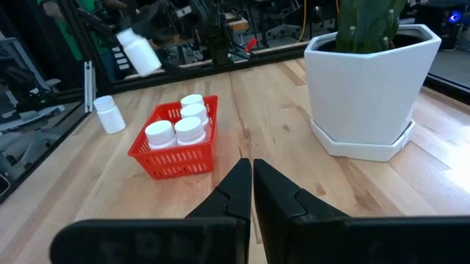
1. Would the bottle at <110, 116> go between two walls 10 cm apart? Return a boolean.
True
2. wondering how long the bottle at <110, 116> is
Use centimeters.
7.6 cm.
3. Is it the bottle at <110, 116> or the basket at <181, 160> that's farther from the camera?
The bottle.
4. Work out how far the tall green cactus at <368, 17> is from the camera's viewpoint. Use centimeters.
24.4 cm.
